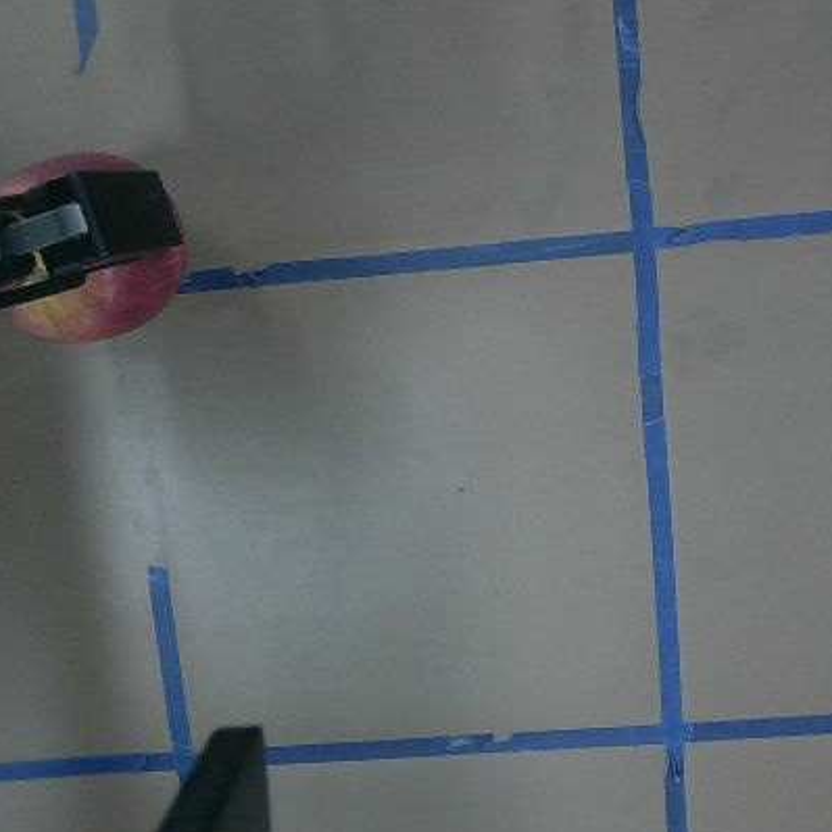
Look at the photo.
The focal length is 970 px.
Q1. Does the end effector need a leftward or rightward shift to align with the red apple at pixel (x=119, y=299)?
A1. Left

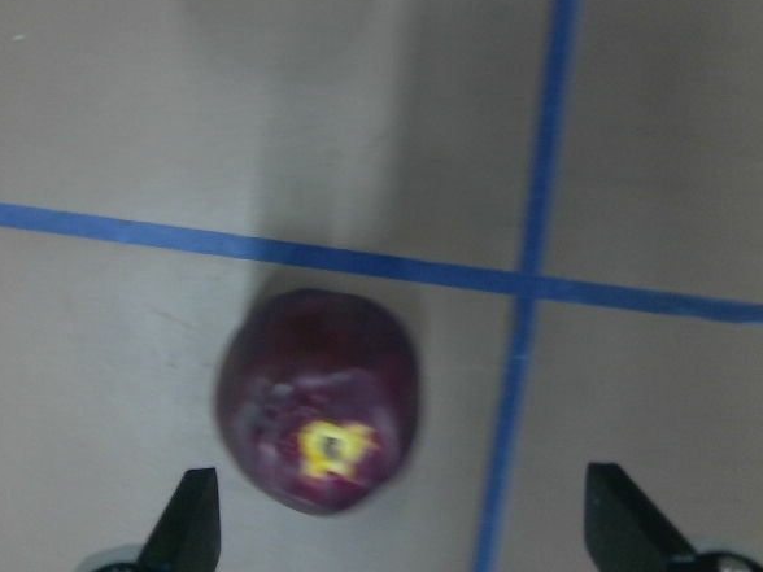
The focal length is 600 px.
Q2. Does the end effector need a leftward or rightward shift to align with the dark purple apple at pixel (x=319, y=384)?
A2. Left

